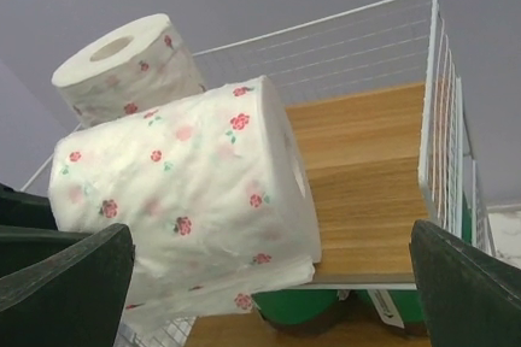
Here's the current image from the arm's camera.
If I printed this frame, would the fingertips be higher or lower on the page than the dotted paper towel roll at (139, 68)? lower
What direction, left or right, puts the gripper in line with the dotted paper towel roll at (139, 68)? left
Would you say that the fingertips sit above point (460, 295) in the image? yes
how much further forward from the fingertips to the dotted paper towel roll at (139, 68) 7.8 in
